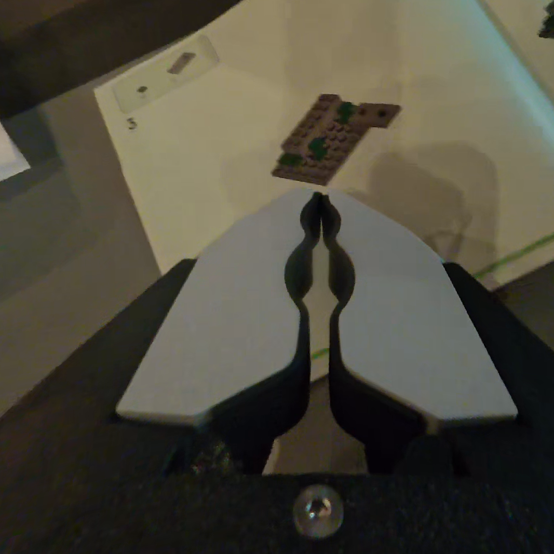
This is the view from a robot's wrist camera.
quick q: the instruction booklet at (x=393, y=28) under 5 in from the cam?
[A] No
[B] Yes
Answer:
A
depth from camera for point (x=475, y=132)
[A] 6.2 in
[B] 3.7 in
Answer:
A
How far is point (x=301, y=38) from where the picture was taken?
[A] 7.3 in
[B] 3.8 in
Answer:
A
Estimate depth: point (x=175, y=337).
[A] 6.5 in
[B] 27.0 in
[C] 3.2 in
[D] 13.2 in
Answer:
C
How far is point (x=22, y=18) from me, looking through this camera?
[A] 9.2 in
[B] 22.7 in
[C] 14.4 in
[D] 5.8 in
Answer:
A
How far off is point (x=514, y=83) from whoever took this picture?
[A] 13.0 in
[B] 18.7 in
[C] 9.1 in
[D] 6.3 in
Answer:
D
